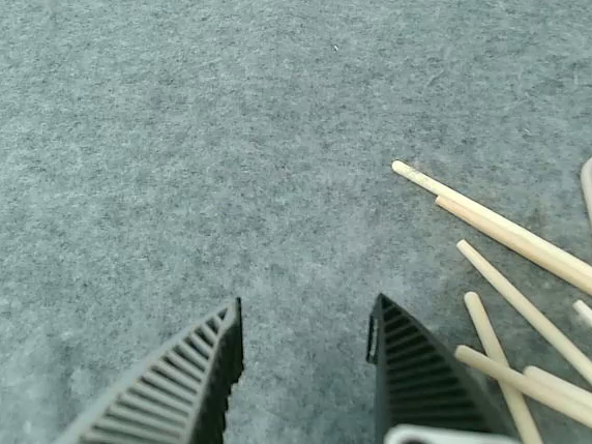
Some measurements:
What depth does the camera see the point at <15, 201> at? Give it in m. 0.217 m
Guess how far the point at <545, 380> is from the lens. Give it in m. 0.156 m
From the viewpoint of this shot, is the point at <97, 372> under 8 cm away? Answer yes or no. No
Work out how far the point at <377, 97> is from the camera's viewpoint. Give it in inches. 9.2 in
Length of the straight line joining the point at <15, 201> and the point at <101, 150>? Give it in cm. 4.5 cm
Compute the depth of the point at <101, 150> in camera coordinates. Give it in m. 0.229 m
